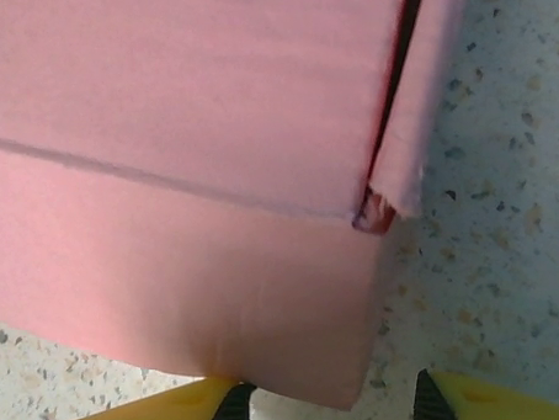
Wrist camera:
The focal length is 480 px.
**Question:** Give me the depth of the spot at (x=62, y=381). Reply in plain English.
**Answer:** Approximately 12.6 centimeters.

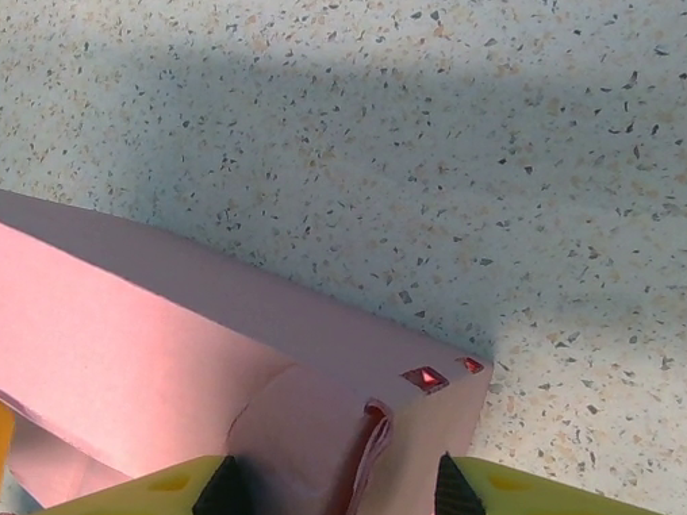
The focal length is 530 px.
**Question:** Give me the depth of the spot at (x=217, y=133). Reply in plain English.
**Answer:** Approximately 21.8 centimeters.

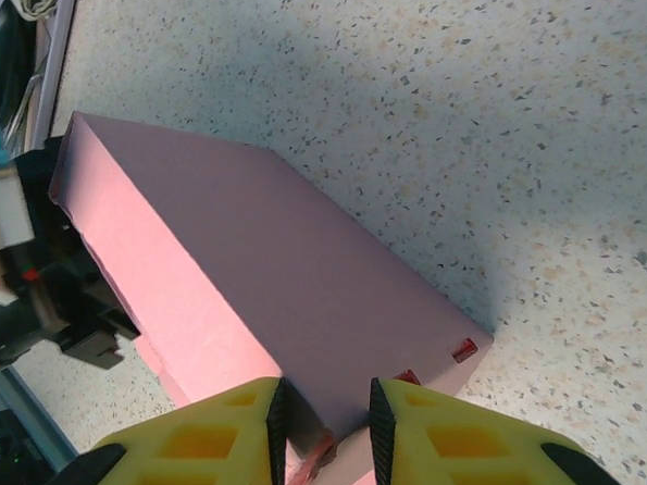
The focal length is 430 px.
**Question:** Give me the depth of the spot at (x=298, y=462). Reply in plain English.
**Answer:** Approximately 9.4 centimeters.

